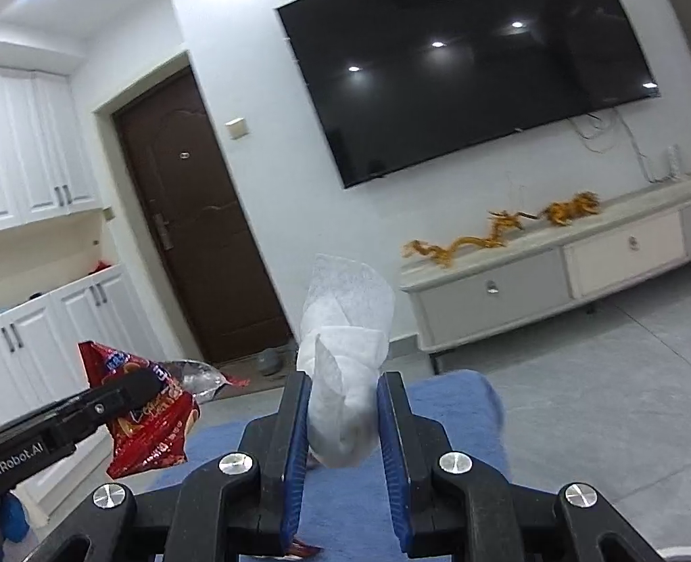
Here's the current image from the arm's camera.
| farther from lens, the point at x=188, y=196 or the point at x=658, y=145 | The point at x=188, y=196. |
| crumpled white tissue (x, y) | x=346, y=343 |
